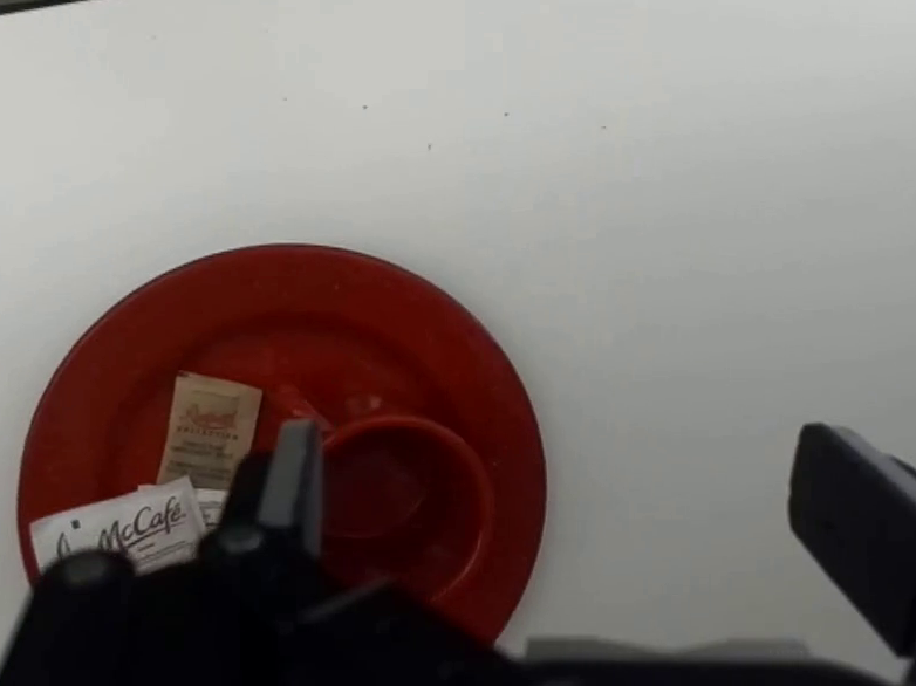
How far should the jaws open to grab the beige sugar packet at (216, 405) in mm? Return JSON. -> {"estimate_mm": 41}
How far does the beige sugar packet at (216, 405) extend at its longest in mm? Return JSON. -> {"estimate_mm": 58}
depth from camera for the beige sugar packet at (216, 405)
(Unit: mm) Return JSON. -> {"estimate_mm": 427}
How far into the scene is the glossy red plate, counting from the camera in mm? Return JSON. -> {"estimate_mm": 422}
